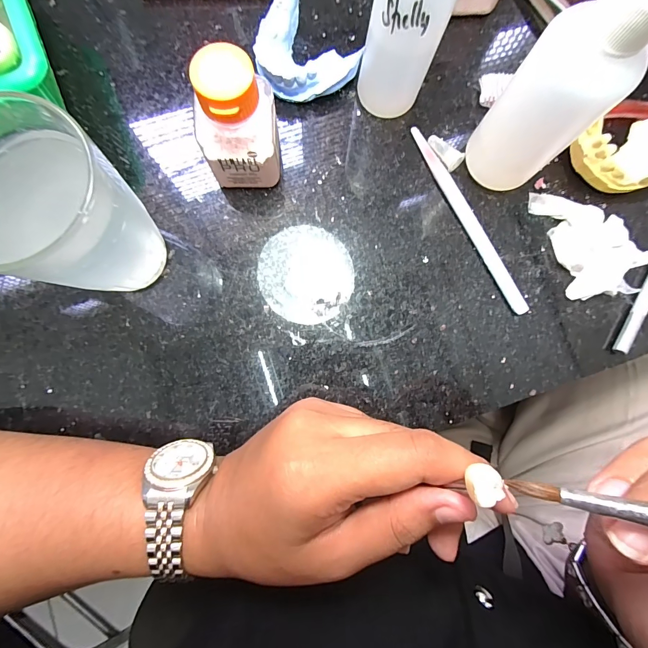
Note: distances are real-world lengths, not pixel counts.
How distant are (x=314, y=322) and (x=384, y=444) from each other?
113mm

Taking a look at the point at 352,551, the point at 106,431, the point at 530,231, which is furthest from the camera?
the point at 530,231

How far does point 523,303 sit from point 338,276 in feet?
0.388

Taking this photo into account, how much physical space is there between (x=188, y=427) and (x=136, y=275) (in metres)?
0.093

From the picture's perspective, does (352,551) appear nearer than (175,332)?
Yes

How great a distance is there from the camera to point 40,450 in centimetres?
16.3

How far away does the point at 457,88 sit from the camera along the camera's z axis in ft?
0.785

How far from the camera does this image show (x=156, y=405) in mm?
210

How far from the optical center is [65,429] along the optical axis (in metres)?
0.206

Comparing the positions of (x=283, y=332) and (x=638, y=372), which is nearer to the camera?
(x=283, y=332)

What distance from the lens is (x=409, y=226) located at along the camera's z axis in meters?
0.228

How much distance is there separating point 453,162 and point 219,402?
212 millimetres

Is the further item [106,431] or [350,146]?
[350,146]

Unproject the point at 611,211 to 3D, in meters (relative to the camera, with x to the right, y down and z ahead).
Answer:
(0.188, -0.074, 0.230)

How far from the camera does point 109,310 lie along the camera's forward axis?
0.701 ft

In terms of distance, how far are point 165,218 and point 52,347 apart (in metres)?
0.102

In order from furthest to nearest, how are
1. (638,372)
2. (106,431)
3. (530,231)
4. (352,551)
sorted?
(638,372) > (530,231) > (106,431) > (352,551)

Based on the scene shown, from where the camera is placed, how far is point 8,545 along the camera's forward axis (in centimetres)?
14.1

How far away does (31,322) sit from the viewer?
0.691 ft

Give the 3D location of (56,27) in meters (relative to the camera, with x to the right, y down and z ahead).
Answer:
(-0.175, -0.195, 0.230)

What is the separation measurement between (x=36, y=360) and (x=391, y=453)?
217 millimetres

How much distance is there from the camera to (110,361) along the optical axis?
0.211 meters

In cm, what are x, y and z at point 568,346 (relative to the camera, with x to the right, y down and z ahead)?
(15.6, 1.4, 22.3)
